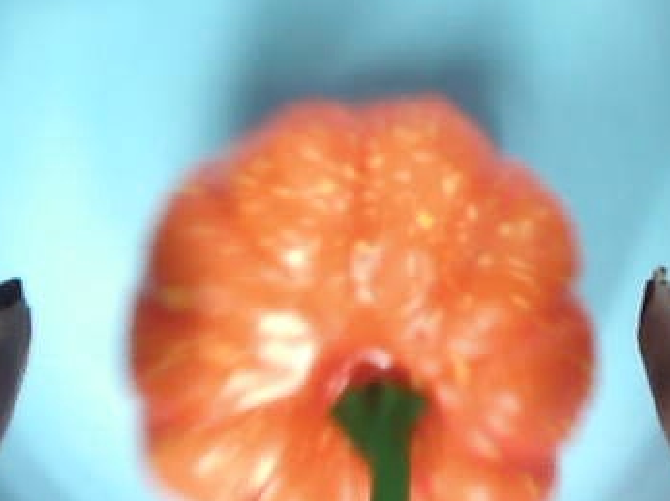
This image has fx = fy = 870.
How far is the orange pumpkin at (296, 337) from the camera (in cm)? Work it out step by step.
True size ~ 7.1 cm
Edges: (130, 337), (591, 337)
Apparent size = 591 - 130 = 461 px
Distance from the camera = focal length * true size / apparent size = 870 * 7.1 / 461 = 13.4 cm
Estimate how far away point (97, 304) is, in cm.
18.8
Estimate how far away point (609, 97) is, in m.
0.180
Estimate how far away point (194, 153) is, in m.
0.186
